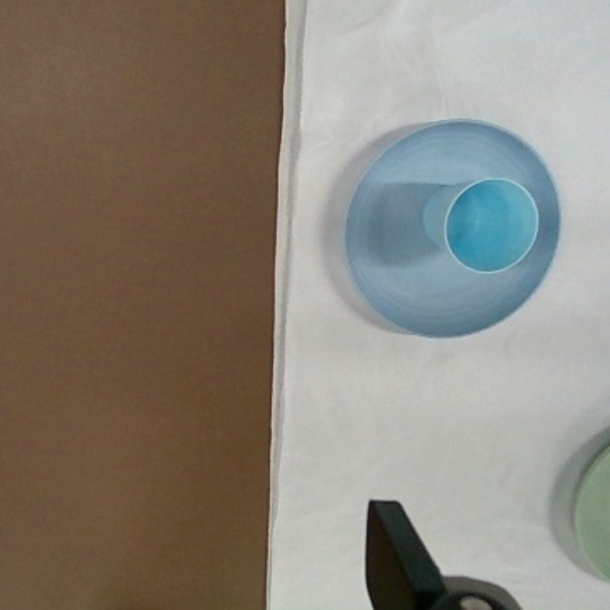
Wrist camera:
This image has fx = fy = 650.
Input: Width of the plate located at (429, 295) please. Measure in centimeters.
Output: That'd be about 19.5 centimeters.
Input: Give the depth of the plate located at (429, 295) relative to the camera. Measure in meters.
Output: Approximately 0.603 meters.
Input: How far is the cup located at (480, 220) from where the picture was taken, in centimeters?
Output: Roughly 55.9 centimeters.
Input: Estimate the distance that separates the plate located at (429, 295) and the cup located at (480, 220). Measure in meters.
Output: Somewhere around 0.085 meters.
